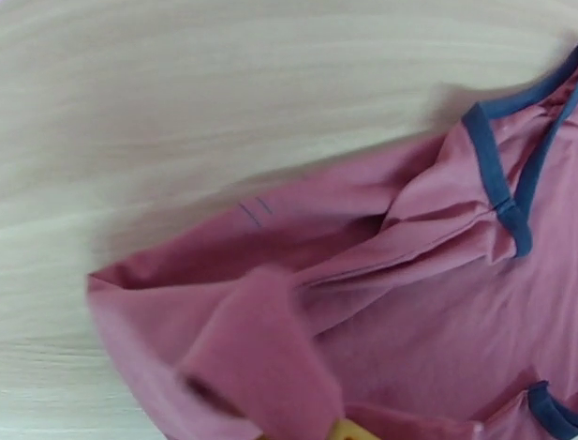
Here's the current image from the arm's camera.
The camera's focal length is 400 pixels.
**From this vantage point, how far off is point (44,38)? Use cm. Round it.**
22 cm

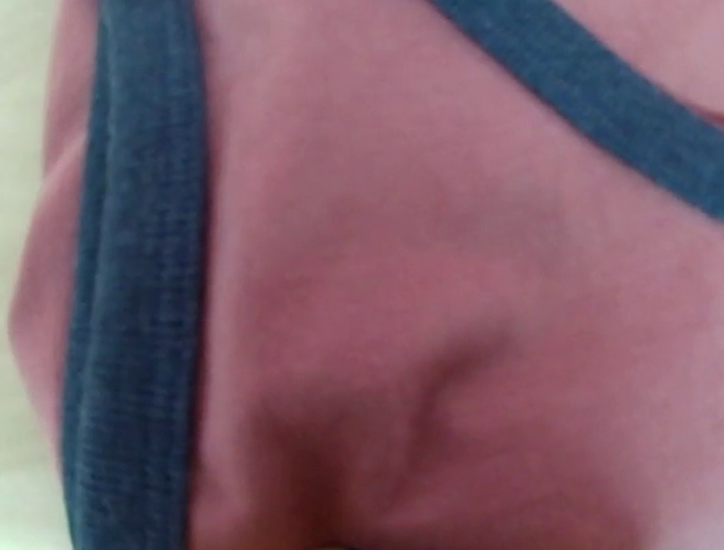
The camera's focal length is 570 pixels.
**From this vantage point, how far off is point (224,522)? Use cm. Round it.**
8 cm

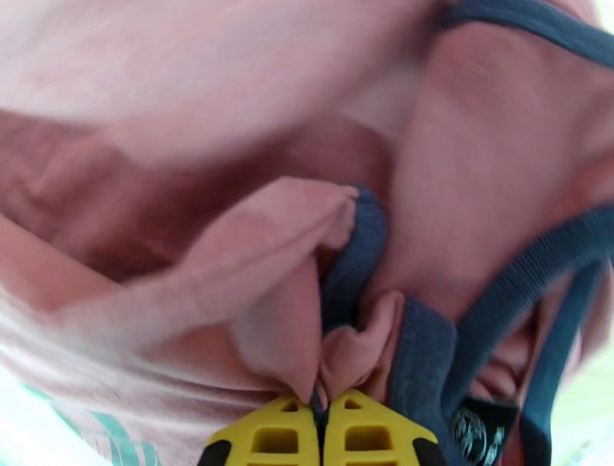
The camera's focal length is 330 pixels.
**From this vantage point, how far off is point (493,259)? Use cm. Round it.**
9 cm

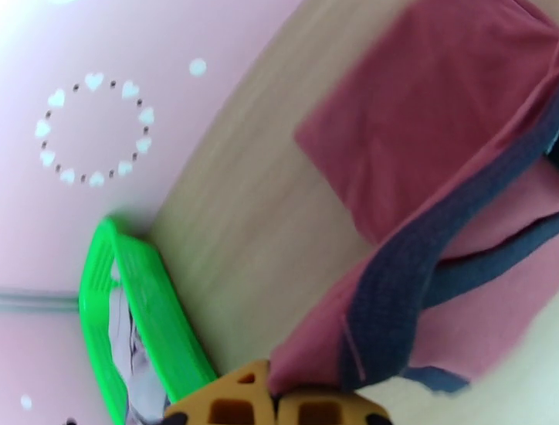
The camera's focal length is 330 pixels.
**From this vantage point, how far off is point (75,31)? Use cm. Round it.**
25 cm

